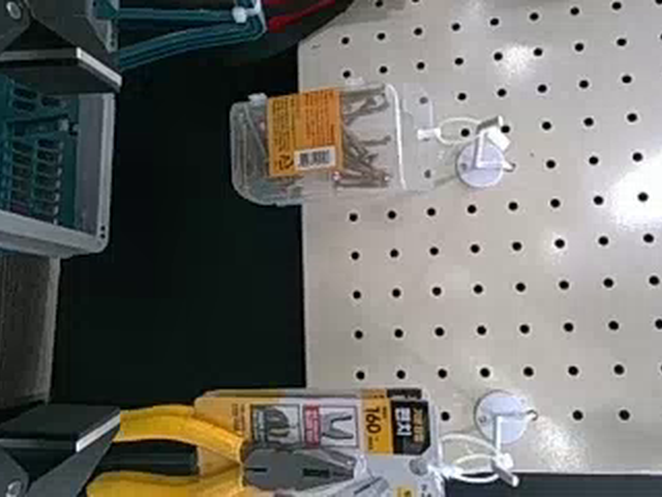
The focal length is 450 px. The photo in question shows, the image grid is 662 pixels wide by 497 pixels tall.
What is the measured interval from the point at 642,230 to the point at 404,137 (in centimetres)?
25.8

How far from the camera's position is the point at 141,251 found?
54.4 cm

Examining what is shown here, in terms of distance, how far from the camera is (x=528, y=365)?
433 mm

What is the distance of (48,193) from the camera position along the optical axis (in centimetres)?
45.1

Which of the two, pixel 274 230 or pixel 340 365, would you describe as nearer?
pixel 340 365

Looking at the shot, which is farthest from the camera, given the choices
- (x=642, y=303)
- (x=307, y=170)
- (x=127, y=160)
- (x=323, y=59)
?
(x=127, y=160)

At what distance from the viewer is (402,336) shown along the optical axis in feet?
1.50

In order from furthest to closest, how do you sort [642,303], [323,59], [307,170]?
[323,59]
[642,303]
[307,170]

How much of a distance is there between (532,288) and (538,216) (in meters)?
0.07

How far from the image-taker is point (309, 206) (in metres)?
0.49

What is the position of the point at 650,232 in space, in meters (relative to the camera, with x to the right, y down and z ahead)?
(0.308, -0.015, 0.427)

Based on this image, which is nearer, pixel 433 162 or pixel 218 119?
pixel 433 162

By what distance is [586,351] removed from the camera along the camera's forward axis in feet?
1.40

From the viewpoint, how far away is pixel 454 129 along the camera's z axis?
1.538 feet

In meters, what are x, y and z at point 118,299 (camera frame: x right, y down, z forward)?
(-0.257, 0.061, 0.545)

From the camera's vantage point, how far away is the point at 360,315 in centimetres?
46.5

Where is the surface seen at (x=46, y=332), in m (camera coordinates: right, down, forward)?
(-0.360, 0.106, 0.567)

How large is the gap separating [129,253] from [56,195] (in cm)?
12.2

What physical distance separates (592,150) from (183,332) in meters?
0.48

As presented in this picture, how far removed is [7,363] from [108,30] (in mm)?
435

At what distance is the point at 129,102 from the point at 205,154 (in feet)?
0.43

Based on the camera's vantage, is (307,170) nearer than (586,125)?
Yes

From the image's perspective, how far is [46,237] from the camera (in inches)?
14.08
